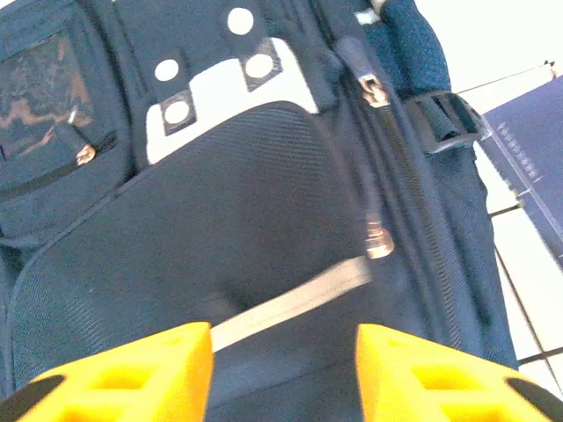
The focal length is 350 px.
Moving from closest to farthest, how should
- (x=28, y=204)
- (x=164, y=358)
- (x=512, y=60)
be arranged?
(x=164, y=358), (x=28, y=204), (x=512, y=60)

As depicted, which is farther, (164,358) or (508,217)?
(508,217)

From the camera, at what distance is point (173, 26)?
0.249 metres

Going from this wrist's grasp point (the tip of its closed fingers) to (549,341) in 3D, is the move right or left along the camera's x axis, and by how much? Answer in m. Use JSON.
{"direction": "right", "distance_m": 0.183}

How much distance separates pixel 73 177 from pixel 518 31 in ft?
1.192

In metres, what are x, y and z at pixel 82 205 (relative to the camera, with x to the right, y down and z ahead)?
(-0.134, -0.005, 0.235)

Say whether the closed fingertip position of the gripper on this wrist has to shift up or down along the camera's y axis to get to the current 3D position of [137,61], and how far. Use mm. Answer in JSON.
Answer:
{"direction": "up", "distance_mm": 144}

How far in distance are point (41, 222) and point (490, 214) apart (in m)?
0.320

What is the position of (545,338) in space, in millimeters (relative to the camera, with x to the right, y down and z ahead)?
(182, 86, 236)

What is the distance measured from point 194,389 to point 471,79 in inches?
11.91

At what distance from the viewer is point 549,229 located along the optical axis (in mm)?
246

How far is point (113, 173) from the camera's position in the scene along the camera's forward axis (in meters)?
0.237

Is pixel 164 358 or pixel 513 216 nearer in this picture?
pixel 164 358

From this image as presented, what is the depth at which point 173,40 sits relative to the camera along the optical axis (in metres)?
0.247

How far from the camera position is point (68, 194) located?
0.238 m

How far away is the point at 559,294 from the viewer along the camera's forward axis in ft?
0.789

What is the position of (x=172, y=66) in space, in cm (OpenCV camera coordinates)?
(-7.4, -10.2, 24.1)

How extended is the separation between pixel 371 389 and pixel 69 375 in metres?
0.064

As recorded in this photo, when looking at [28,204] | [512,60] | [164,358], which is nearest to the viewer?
[164,358]

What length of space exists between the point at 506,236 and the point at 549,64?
0.476ft

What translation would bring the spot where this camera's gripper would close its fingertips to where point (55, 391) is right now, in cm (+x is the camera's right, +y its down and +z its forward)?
(-4.0, -0.3, -3.4)

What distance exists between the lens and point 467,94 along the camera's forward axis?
276 mm

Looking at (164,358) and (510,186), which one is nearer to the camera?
(164,358)

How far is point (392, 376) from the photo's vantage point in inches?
2.61

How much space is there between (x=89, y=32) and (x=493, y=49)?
31.6 cm

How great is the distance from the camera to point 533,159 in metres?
0.258

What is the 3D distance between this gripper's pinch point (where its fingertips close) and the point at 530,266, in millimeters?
234
